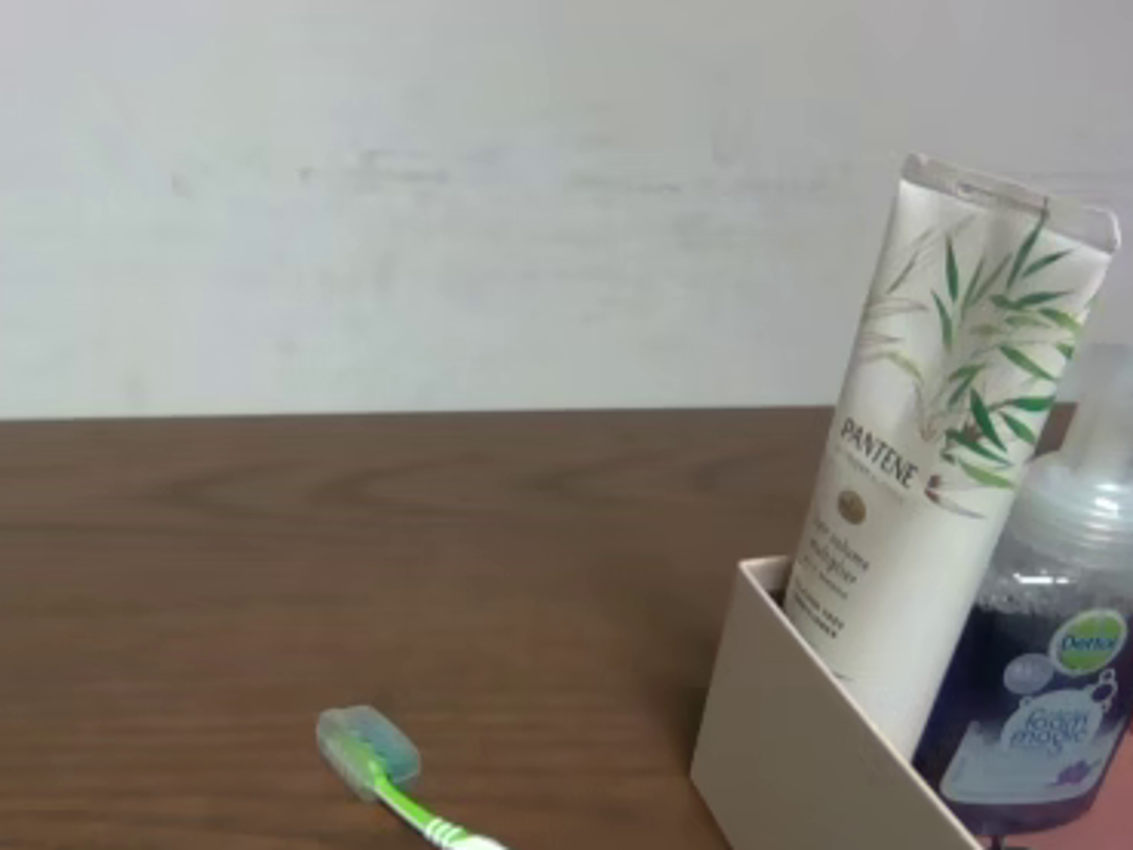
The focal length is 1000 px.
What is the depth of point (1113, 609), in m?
0.293
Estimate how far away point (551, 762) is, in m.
0.363
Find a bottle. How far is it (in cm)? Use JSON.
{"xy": [996, 256], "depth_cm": 22.8}
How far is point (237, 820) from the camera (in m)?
0.329
